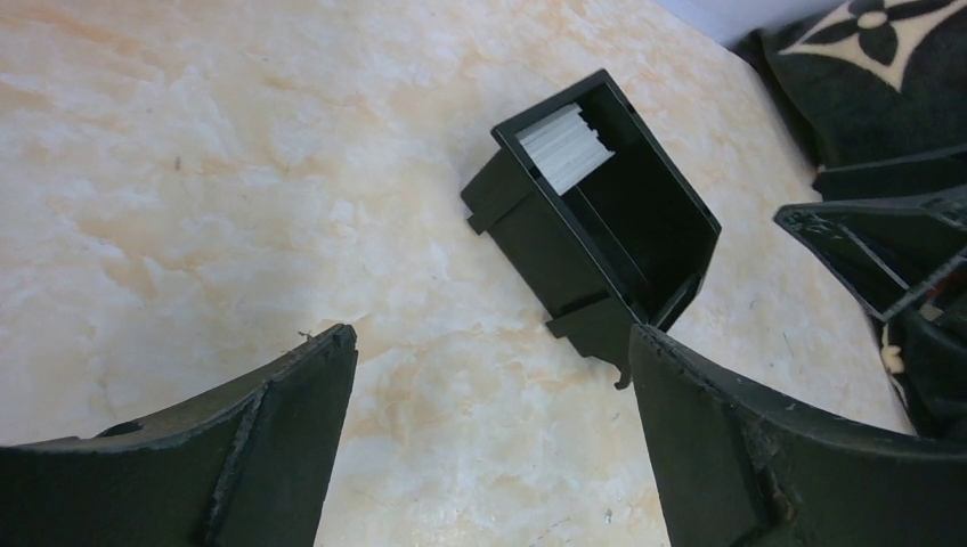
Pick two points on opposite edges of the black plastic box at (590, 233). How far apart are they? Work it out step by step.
Real span ≈ 12.8 cm
Edges: (527, 281), (676, 169)
Apparent span = √((676 - 527)² + (281 - 169)²) = 186 px
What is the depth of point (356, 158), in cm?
31.5
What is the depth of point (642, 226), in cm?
37.8
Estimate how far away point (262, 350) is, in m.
0.255
